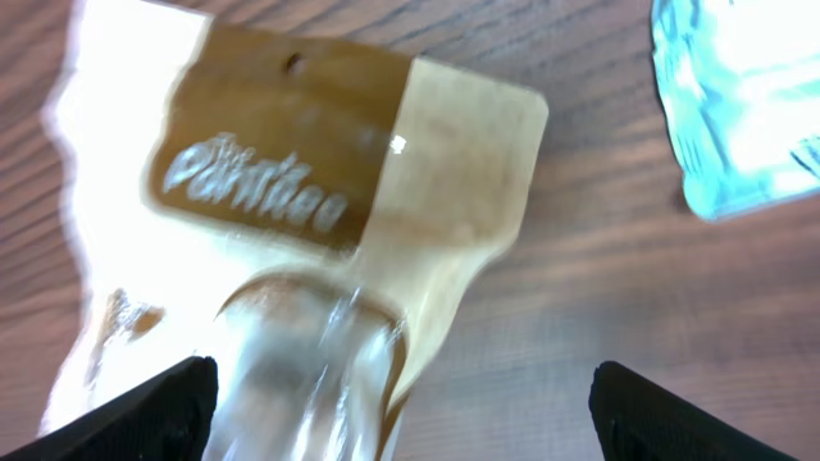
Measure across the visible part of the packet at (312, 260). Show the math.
True size ≈ 16.4 cm
Endpoints: (63, 210), (462, 290)
Apparent size = √((462 - 63)² + (290 - 210)²) = 407 px
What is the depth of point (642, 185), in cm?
13.6
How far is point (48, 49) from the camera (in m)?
0.15
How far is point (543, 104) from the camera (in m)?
0.14
